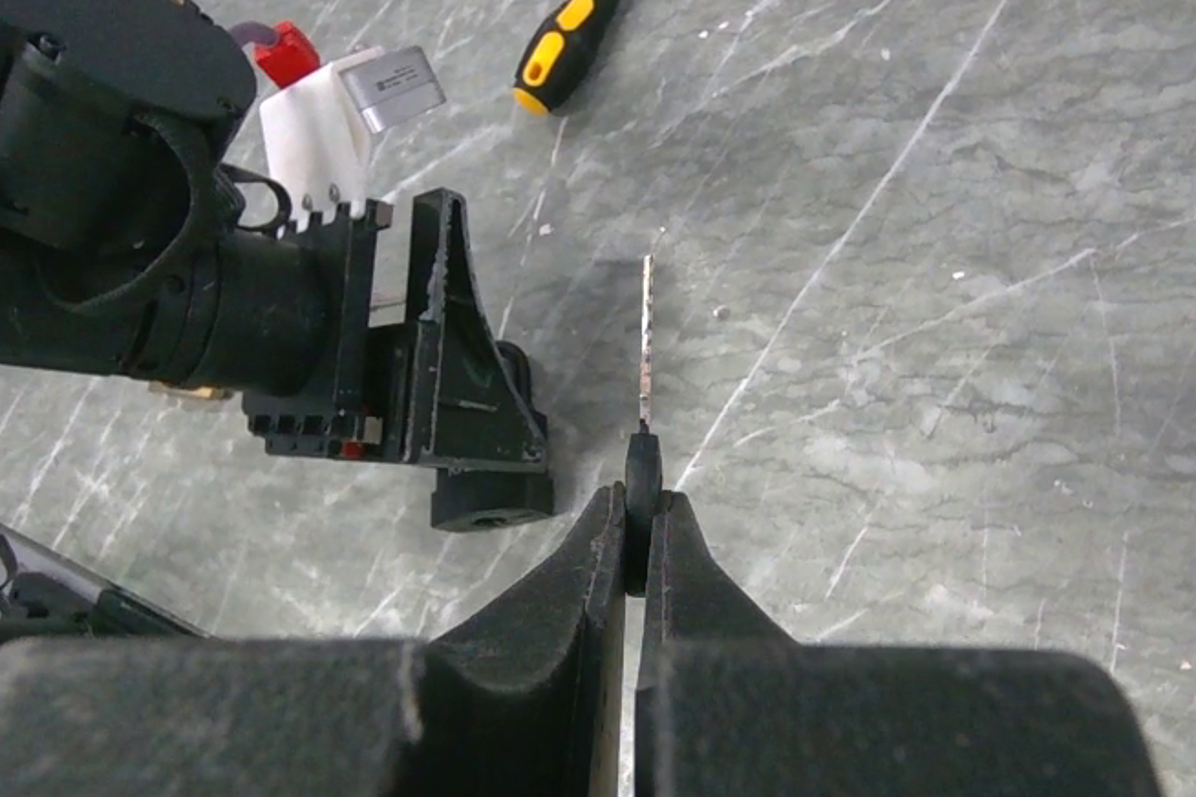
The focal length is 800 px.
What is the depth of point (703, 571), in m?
0.100
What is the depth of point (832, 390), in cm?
31.6
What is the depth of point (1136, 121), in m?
0.288
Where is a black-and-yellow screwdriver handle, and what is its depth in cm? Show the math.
Location: (565, 44)
Edge pixels: (545, 19), (597, 49)
Span in pixels = sqrt((597 - 545)**2 + (49 - 19)**2) = 60 px
Real span ~ 2.9 cm
Distance from the camera = focal length * real span / span in pixels = 800 * 2.9 / 60 = 38.7 cm
